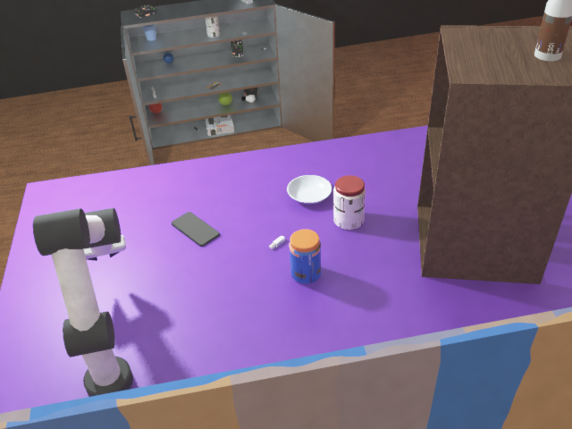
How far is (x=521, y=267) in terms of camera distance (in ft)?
4.562

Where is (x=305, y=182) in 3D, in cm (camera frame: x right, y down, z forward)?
(5.7, -9.5, 174.8)

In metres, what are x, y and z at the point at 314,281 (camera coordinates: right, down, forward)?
(0.070, 0.167, 1.450)

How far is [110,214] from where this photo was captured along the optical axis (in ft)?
3.973

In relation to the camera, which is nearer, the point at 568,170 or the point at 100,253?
the point at 568,170

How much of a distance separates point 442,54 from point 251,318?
0.760m

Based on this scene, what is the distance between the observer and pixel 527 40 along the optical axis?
1236 millimetres

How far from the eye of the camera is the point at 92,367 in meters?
1.174

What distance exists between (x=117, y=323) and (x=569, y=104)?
1.084 meters

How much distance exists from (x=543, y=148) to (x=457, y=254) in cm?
33.2

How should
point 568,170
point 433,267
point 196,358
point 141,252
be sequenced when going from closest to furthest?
point 568,170 → point 196,358 → point 433,267 → point 141,252

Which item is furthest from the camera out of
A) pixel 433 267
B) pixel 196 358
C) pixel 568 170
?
pixel 433 267

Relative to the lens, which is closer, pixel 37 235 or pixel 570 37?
pixel 37 235

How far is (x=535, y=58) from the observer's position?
117.2cm

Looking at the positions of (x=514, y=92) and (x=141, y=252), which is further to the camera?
(x=141, y=252)

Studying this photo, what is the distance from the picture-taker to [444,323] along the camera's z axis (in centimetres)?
134.0

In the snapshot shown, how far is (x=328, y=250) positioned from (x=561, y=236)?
0.616m

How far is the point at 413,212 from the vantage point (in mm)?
1643

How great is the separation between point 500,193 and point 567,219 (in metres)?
0.453

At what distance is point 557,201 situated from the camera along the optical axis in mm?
1254

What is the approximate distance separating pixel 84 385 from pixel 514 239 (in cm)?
99.8

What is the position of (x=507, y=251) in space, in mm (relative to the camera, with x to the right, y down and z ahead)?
(516, 87, 1364)

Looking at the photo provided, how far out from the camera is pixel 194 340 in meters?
1.337
